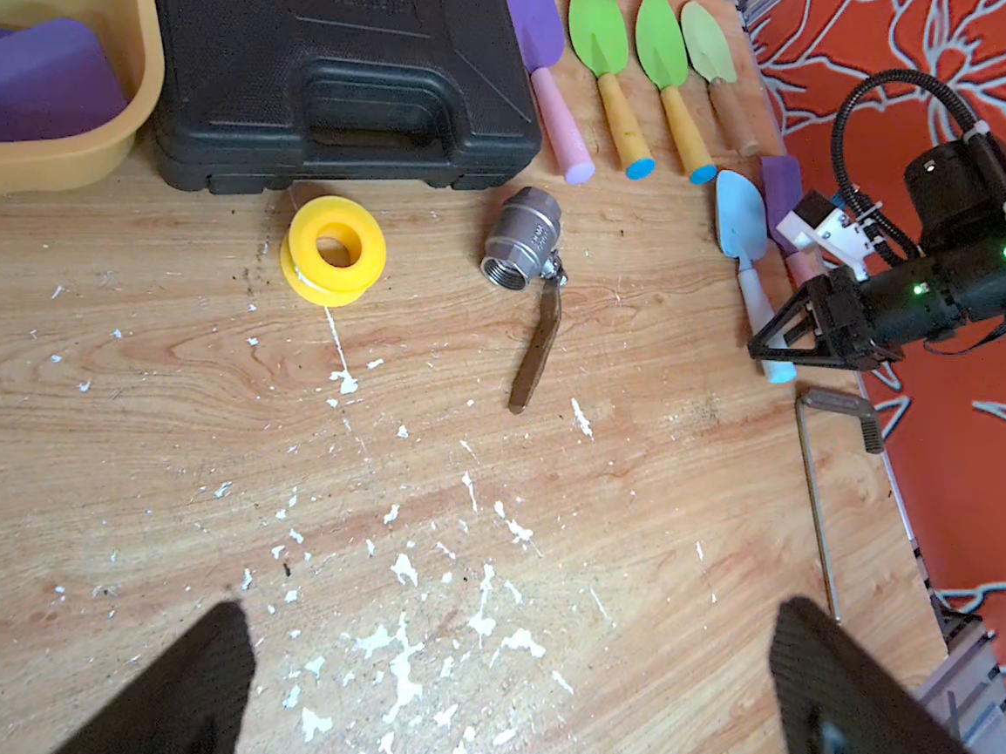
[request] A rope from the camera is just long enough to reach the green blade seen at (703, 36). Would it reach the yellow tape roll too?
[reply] Yes.
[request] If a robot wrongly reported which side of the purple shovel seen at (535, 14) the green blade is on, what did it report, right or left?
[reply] Left.
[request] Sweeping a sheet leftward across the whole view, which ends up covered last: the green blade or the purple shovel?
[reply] The purple shovel.
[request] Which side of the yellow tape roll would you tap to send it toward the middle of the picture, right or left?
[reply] Left.
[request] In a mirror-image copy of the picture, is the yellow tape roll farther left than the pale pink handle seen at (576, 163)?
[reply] No.
